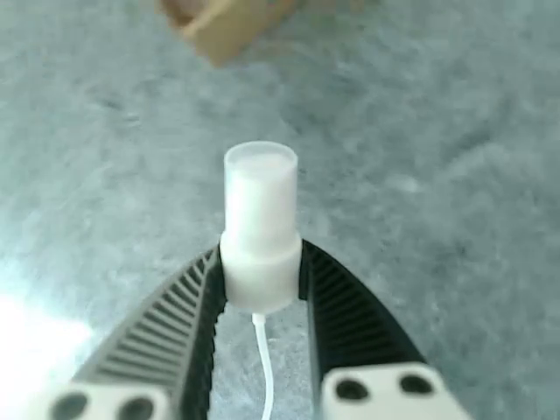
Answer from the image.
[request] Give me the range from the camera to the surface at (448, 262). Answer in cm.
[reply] ~23.1 cm
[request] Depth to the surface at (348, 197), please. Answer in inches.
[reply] ~9.5 in
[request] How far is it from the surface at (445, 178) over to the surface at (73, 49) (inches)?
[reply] ~10.6 in
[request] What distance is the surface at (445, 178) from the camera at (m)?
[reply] ~0.231 m
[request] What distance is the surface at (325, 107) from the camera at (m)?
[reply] ~0.241 m
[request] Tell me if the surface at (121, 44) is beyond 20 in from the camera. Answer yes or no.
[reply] no
